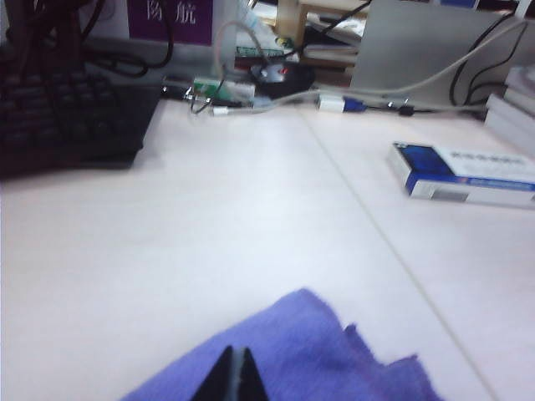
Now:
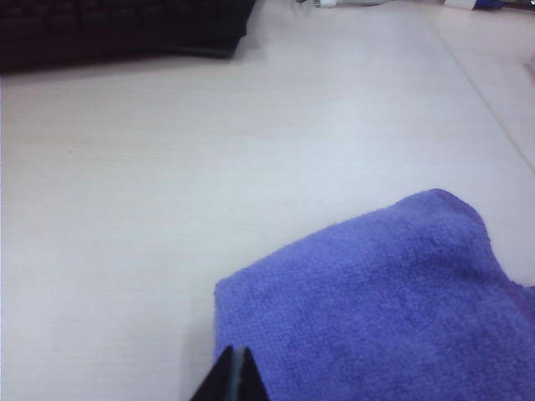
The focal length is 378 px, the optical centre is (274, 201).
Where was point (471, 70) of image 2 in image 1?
[343, 166]
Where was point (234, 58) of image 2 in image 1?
[133, 167]
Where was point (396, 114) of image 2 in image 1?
[282, 211]
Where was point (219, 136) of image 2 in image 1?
[116, 248]
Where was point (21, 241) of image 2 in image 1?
out of view
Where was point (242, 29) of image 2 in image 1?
[139, 143]
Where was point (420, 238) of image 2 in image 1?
[288, 339]
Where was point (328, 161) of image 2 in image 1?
[222, 262]
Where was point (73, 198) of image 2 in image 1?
out of view
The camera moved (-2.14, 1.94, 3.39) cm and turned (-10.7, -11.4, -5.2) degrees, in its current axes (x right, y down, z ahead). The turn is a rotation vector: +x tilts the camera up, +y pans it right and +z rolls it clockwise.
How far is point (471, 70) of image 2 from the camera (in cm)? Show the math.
Match in image 1: (343, 166)
Lens distortion: small
With the camera's turn undone = (343, 166) rotated by (10.7, 11.4, 5.2) degrees = (436, 99)
Parallax in x = 436 - 471 = -35 px
Pixels from centre = 436 - 274 = 162 px
Depth = (focal length * move right - pixels from centre * move ahead) / parallax = (378 * (-2.14) - 162 * 3.39) / (-35) = (-808.92 - 549.18) / (-35) = -1358.1 / (-35) = 38.8 cm
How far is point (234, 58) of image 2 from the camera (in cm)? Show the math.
Match in image 1: (133, 167)
Lens distortion: small
With the camera's turn undone = (133, 167) rotated by (10.7, 11.4, 5.2) degrees = (217, 88)
Parallax in y = 88 - 58 = 30 px
Pixels from centre = 88 - 201 = -113 px
Depth = (focal length * move down - pixels from centre * move ahead) / parallax = (378 * 1.94 - (-113) * 3.39) / 30 = (733.32 - (-383.07)) / 30 = 1116.39 / 30 = 37.2 cm
